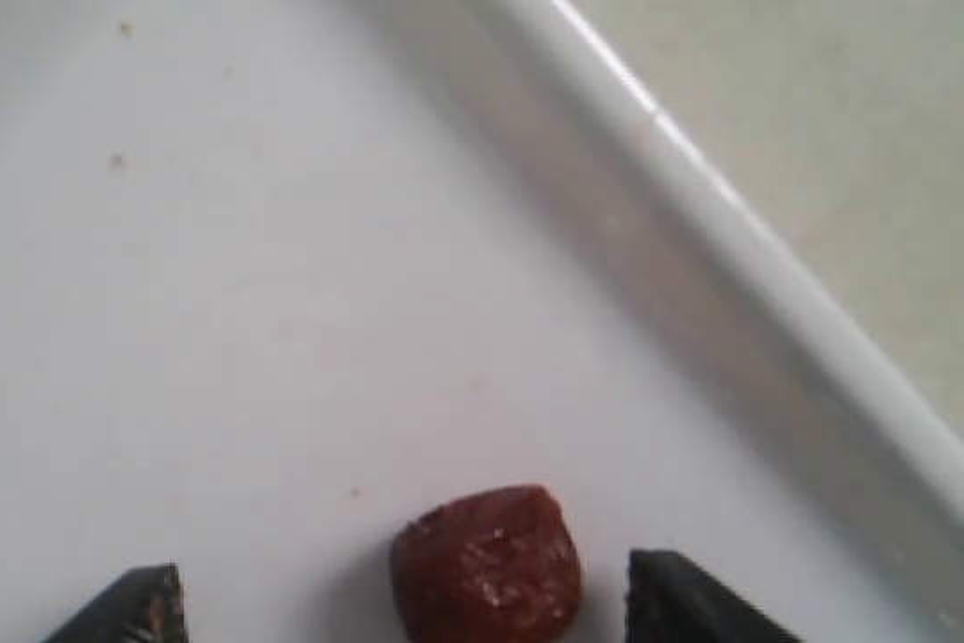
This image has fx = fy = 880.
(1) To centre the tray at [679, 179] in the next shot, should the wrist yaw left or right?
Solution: right
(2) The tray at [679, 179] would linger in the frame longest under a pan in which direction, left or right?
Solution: right
